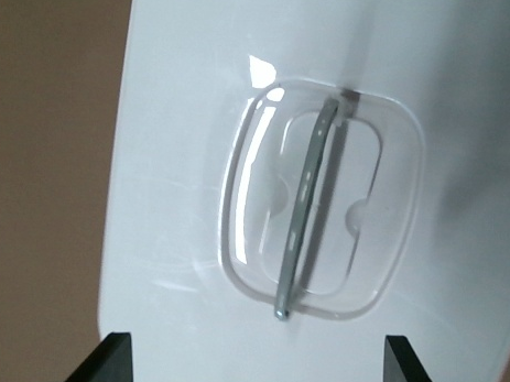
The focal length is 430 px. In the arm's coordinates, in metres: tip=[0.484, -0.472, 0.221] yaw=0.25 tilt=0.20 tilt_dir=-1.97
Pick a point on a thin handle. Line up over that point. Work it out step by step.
Thin handle: pixel (305, 210)
Going straight down, the gripper lands at: (282, 268)
Error right in the picture ≈ 0.013 m
Error up in the picture ≈ 0.032 m
Picture right, in the arm's axes = (cos(yaw), sin(yaw)) = (cos(0.25), sin(0.25)) = (0.969, 0.247)
Picture up, in the arm's axes = (-sin(yaw), cos(yaw)) = (-0.247, 0.969)
Move = error right * picture right + error up * picture up = 0.013 * (0.969, 0.247) + 0.032 * (-0.247, 0.969) = (0.005, 0.034) m
Goal = tip + move = (0.484, -0.472) + (0.005, 0.034) = (0.489, -0.438) m
Length of the move = sqrt(0.005^2 + 0.034^2) = 0.034 m
Lined up before the move (within 0.02 m)? 0.034 >= 0.02, so no
